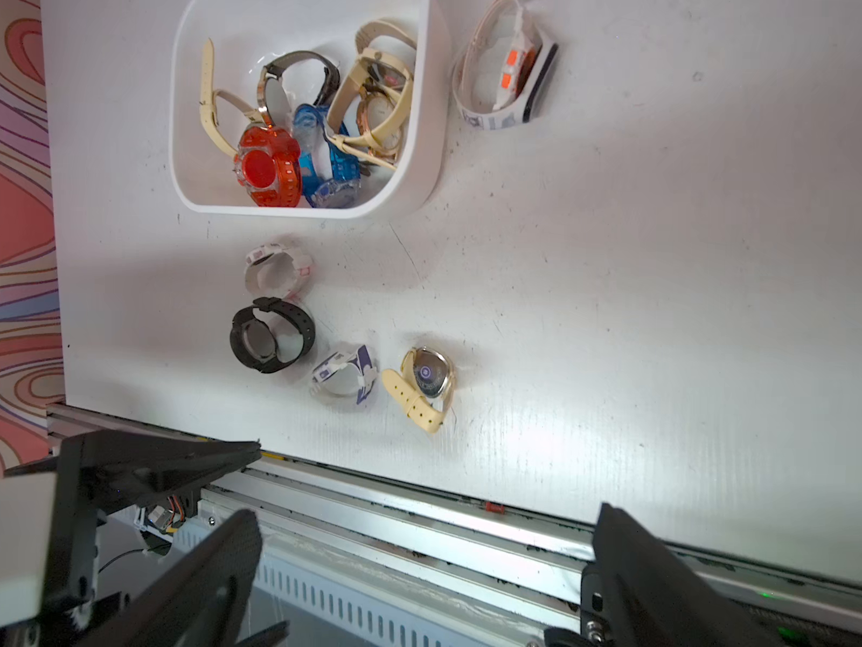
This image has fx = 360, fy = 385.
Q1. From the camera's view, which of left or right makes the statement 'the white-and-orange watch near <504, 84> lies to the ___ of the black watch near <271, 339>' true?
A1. Right.

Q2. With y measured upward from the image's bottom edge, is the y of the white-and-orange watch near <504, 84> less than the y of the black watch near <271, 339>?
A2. No.

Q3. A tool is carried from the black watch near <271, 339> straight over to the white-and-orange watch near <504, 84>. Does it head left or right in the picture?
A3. Right.

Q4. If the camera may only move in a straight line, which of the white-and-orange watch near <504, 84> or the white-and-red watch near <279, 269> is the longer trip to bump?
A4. The white-and-red watch.

